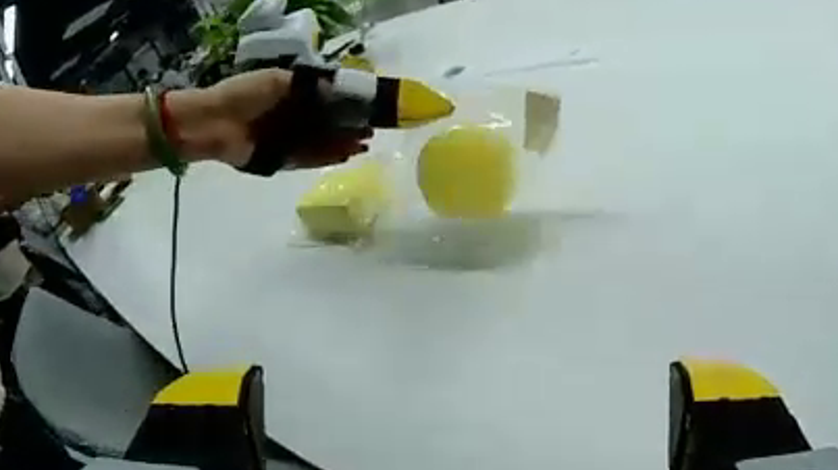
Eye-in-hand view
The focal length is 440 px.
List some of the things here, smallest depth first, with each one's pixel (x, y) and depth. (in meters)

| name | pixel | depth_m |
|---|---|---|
| yellow block | [194, 387] | 0.082 |
| yellow block | [710, 381] | 0.084 |
| yellow ball | [466, 171] | 0.346 |
| yellow block | [344, 204] | 0.428 |

